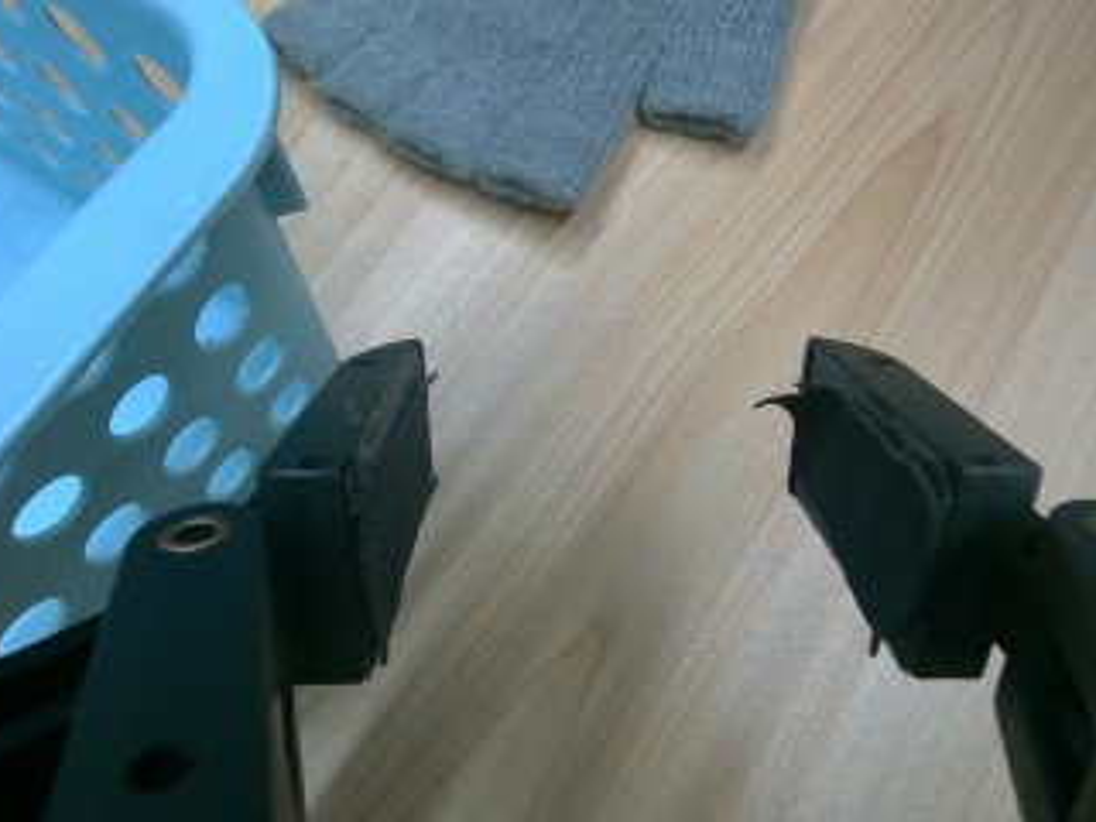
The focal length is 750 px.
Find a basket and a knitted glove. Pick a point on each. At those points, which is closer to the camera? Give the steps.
Basket: at (87, 357), depth ≈ 6.5 cm
Knitted glove: at (498, 87), depth ≈ 17.1 cm
Comparison: 6.5 < 17.1
Answer: basket
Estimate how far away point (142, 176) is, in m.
0.070
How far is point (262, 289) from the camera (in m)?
0.101
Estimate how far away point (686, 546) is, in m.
0.140
